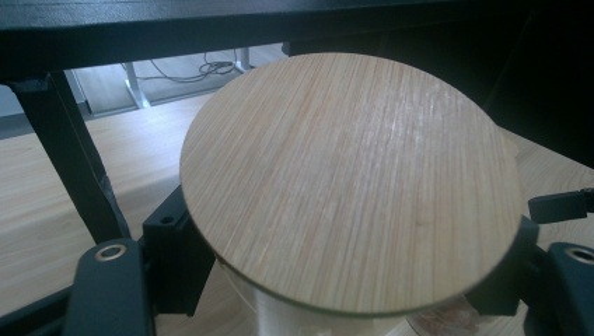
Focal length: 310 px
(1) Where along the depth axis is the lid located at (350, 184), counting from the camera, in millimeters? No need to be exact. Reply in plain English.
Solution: The lid located at (350, 184) sits about 70 mm away.
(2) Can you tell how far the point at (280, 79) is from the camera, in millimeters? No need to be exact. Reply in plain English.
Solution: 99 mm.
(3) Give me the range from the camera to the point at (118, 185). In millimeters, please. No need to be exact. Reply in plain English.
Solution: Somewhere near 308 mm.
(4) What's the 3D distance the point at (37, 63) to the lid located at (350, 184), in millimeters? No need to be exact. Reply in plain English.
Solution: About 115 mm.
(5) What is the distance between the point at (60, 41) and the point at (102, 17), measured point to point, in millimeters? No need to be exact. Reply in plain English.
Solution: Roughly 17 mm in a straight line.
